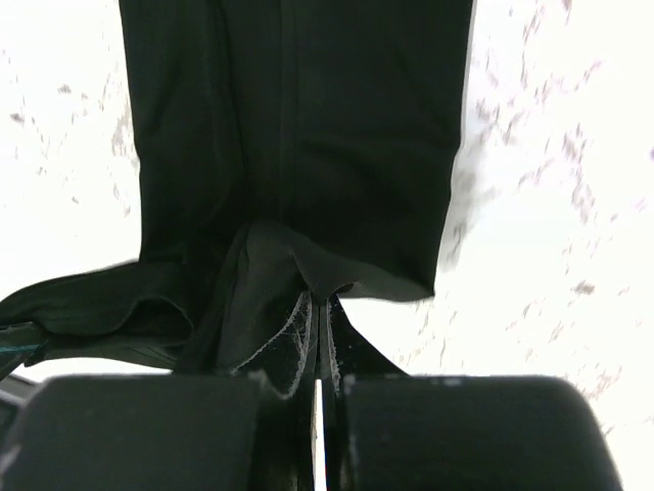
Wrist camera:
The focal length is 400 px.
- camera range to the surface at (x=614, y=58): 21 centimetres.
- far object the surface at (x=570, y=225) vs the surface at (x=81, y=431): The surface at (x=570, y=225).
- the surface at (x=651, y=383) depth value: 24 centimetres.
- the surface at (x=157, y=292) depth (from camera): 20 centimetres.
